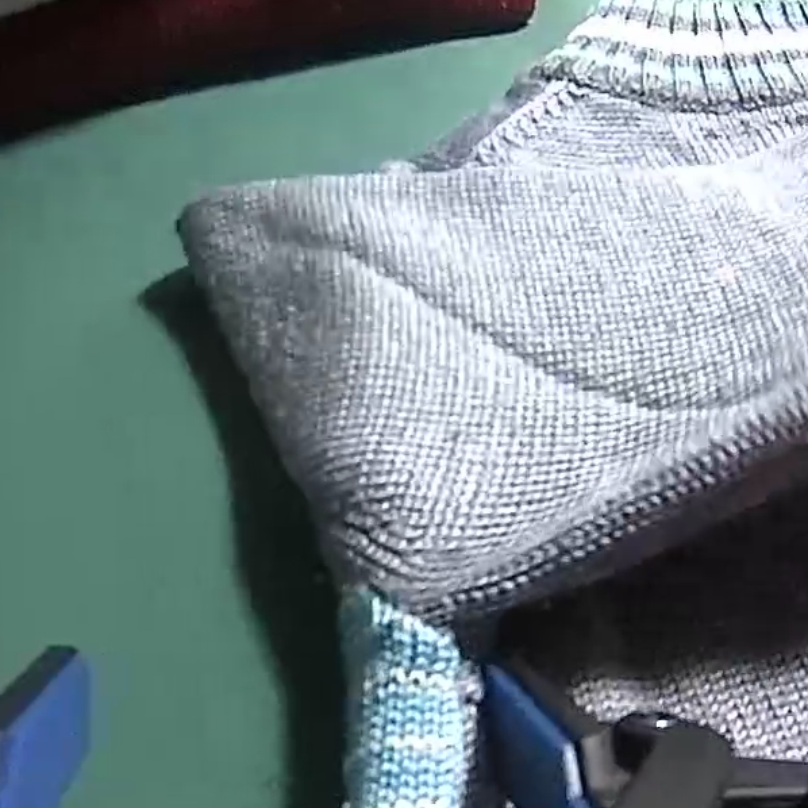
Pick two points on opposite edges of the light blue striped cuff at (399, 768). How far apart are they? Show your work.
Actual span ≈ 1.8 cm
Edges: (343, 769), (474, 767)
Apparent span = √((474 − 343)² + (769 − 767)²) = 131 px
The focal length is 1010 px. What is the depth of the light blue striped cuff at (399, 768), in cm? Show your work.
Distance from the camera = focal length × actual span ÷ apparent span = 1010 × 1.8 ÷ 131 = 13.9 cm
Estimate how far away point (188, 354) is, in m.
0.25
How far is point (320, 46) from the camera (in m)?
0.34
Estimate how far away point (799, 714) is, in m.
0.15
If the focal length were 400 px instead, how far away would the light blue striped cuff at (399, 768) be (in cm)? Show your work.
Distance from the camera = focal length × actual span ÷ apparent span = 400 × 1.8 ÷ 131 = 5.5 cm
